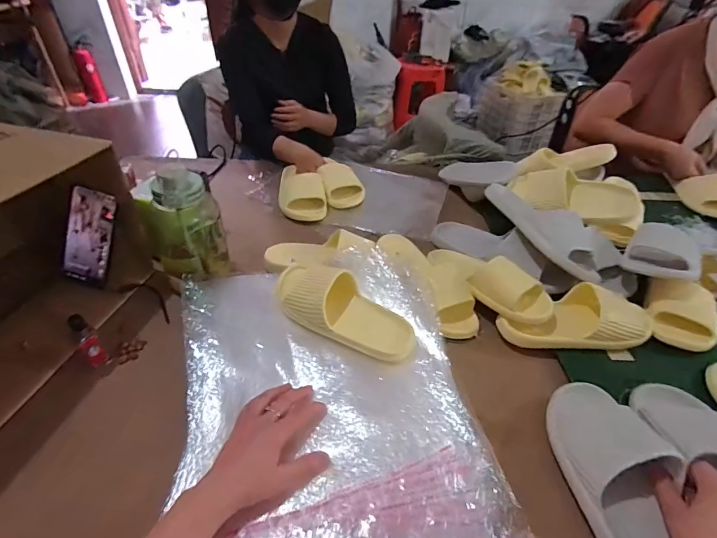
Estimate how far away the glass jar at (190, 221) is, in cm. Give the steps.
Edge pixels: (179, 166), (194, 277)
Physical size across the line of sight ≈ 17.9 cm
Size in pixels = √((194 − 179)² + (277 − 166)²) = 112 px
Focal length ≈ 390 px
Distance = focal length × physical size ÷ size in pixels = 390 × 17.9 ÷ 112 = 62.3 cm
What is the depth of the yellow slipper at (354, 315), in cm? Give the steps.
Edge pixels: (278, 278), (416, 339)
Physical size across the line of sight ≈ 23.3 cm
Size in pixels = √((416 − 278)² + (339 − 278)²) = 151 px
Distance = focal length × physical size ÷ size in pixels = 390 × 23.3 ÷ 151 = 60.2 cm
